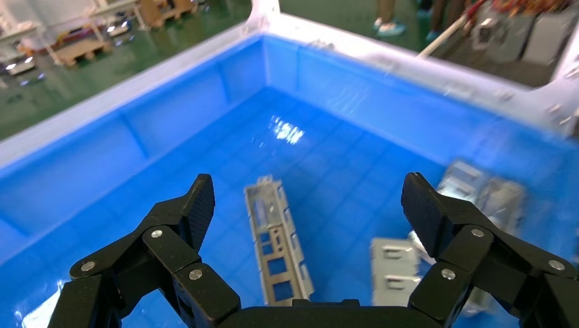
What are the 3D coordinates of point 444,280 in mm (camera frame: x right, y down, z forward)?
(43, 31, 82)

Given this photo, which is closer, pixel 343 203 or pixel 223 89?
pixel 343 203

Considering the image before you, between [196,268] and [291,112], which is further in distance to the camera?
[291,112]

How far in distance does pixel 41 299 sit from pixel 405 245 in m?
0.295

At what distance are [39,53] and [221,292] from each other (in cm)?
446.2

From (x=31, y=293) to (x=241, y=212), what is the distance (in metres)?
0.180

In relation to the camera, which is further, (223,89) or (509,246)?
(223,89)

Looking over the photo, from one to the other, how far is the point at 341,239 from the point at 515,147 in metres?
0.175

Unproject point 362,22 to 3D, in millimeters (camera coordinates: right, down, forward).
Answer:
(868, -1751, 3558)

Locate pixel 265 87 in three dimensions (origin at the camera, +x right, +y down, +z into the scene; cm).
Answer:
(-3.4, -11.4, 41.9)

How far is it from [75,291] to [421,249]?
22.6cm

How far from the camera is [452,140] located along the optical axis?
293mm

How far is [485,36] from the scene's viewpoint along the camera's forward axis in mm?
1089

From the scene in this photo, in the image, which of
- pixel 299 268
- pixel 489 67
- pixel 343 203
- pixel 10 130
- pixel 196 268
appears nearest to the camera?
pixel 196 268

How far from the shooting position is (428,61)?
453mm

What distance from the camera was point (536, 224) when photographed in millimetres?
219

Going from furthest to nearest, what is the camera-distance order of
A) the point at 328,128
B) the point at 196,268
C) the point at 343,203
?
the point at 328,128
the point at 343,203
the point at 196,268

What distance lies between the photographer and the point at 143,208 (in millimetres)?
290

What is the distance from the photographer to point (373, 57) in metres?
0.479

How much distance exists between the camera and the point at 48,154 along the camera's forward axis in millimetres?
247

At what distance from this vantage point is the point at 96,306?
0.078 m

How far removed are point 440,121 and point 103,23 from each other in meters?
4.619

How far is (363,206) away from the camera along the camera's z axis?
280mm
